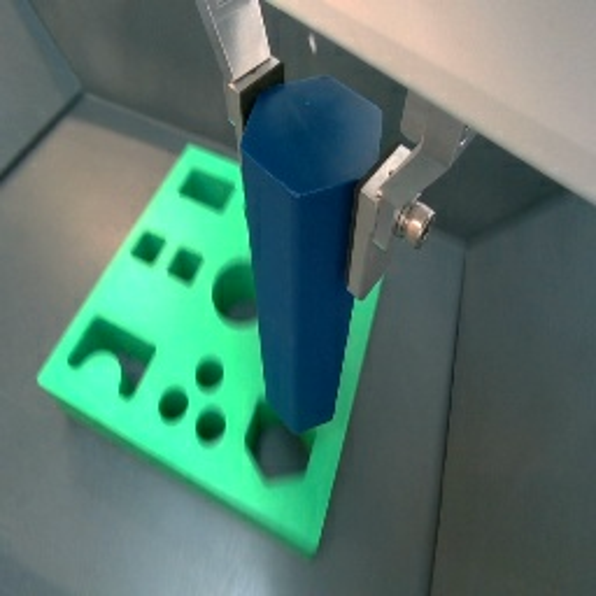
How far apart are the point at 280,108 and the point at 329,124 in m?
0.018

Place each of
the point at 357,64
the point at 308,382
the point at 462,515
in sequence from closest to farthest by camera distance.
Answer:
the point at 308,382 → the point at 462,515 → the point at 357,64

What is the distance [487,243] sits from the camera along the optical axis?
0.392 m

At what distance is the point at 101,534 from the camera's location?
0.277 meters

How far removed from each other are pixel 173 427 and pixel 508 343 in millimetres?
283

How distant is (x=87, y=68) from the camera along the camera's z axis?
0.484 m

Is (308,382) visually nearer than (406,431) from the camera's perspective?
Yes

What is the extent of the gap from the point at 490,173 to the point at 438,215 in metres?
0.064

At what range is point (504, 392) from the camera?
297 mm

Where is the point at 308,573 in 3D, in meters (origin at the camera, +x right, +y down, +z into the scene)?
(0.013, 0.157, 0.273)

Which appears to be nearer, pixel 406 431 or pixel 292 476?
pixel 292 476

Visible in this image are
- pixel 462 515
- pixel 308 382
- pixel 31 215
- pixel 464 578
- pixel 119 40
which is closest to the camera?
pixel 308 382

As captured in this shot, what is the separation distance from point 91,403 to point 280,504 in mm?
150

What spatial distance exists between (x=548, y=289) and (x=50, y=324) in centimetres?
45.7

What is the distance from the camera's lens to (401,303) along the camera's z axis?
38.3 centimetres

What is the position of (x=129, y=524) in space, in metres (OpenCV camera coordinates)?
(-0.126, 0.133, 0.281)

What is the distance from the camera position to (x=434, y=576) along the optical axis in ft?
0.888

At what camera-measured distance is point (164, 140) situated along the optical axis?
0.476 m

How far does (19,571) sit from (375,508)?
0.270 m

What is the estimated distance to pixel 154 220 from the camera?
1.142ft

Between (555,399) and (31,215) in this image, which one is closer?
(555,399)

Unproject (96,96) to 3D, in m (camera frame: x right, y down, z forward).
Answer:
(-0.275, -0.213, 0.508)

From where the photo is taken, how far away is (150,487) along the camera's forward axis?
11.53 inches
